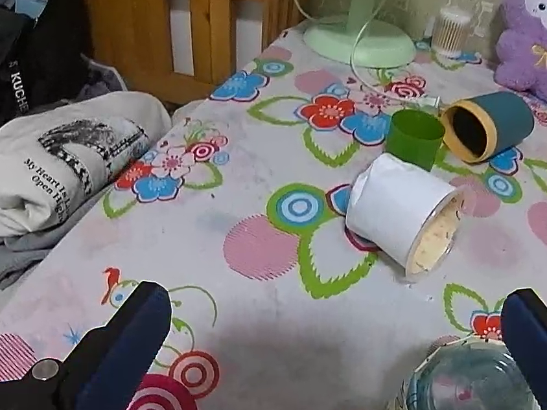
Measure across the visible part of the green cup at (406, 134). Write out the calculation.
True size: about 4.9 cm
Edges: (389, 127), (439, 147)
Size in the image = sqrt((439 - 389)^2 + (147 - 127)^2) = 54 px
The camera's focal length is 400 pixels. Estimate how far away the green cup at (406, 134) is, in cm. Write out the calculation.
Distance from the camera = focal length * true size / size in the image = 400 * 4.9 / 54 = 36.3 cm
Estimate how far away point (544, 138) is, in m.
0.47
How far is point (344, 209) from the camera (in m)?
0.33
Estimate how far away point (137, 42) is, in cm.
79.3
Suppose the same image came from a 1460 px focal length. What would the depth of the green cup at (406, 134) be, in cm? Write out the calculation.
Distance from the camera = focal length * true size / size in the image = 1460 * 4.9 / 54 = 132.5 cm
